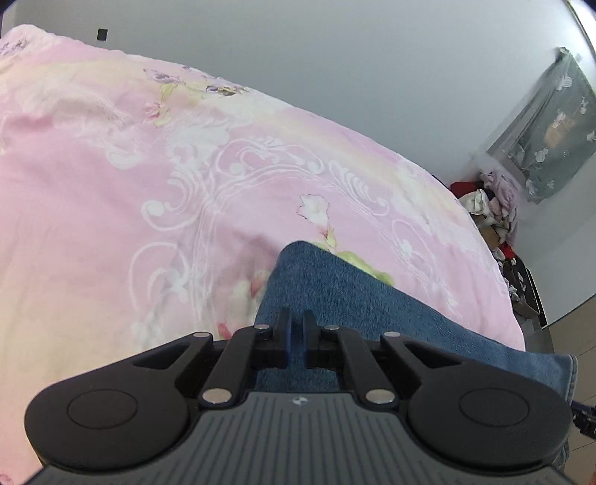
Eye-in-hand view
Need depth of the point at column 363, row 111 from the camera.
Answer: about 1.419m
Where along the depth axis is the point at column 484, row 97, counting from the camera?
Answer: about 1.188m
Which sits in front relative to the camera, the point at column 218, row 439 or the point at column 371, row 376?
Answer: the point at column 218, row 439
Which is the closer of the two, the point at column 435, row 141 or the point at column 203, row 255?
Answer: the point at column 203, row 255
Tell me the distance from the camera to the point at column 113, row 87.
Answer: about 0.260m
Distance, the point at column 113, row 87 to the point at column 218, row 439?
Answer: about 0.406m
